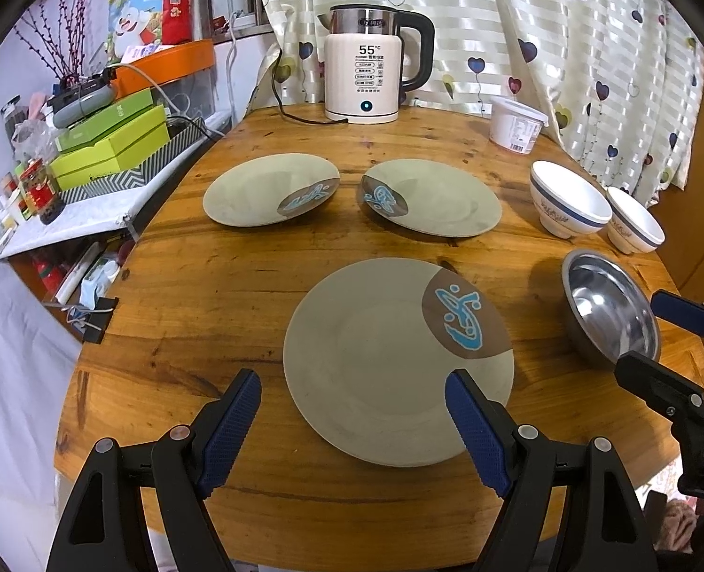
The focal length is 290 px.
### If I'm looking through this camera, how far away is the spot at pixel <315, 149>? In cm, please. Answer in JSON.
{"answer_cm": 38.8}

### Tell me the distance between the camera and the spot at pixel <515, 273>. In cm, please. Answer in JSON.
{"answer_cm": 23.6}

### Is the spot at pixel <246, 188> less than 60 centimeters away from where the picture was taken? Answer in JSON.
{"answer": true}

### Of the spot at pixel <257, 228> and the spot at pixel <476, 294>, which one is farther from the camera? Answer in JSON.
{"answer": "spot at pixel <257, 228>"}

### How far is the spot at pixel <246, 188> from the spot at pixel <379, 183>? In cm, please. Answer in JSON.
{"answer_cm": 15.0}

